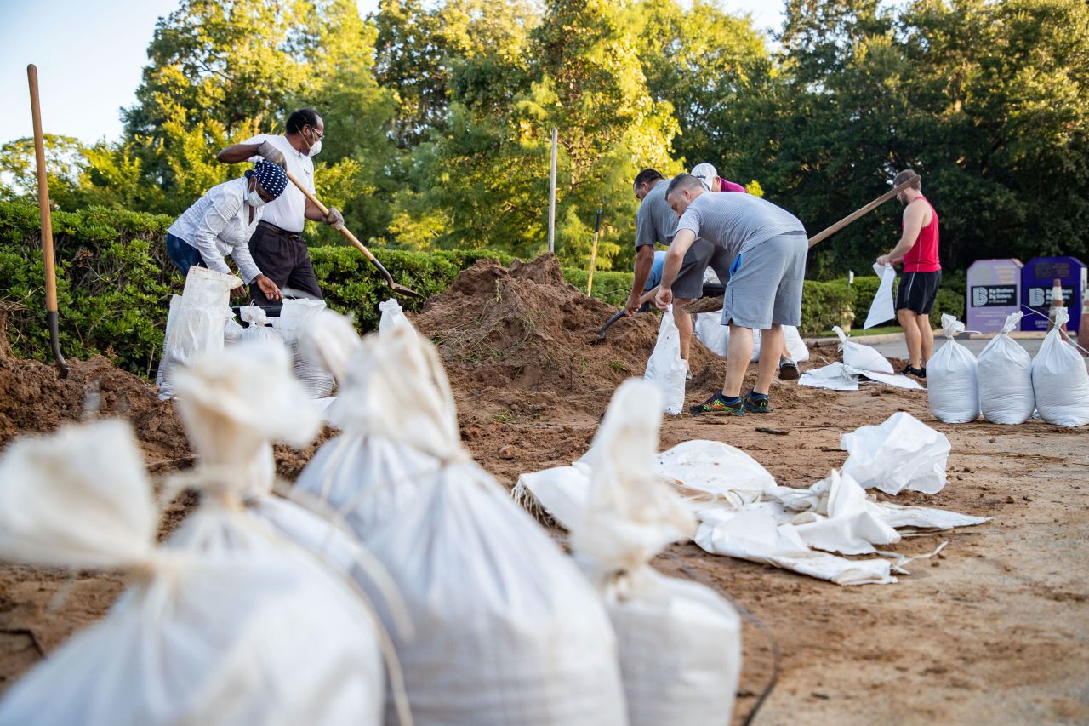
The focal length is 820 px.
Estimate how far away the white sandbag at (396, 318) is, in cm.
530.7
